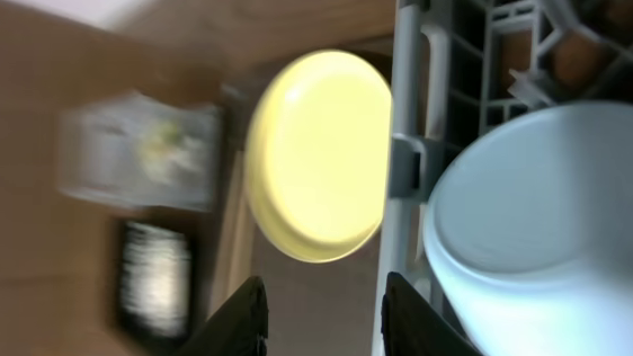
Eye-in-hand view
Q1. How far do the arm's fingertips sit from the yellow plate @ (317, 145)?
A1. 261 mm

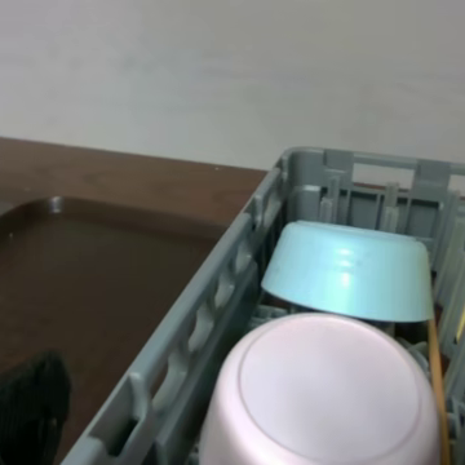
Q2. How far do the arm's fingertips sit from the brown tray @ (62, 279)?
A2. 360 mm

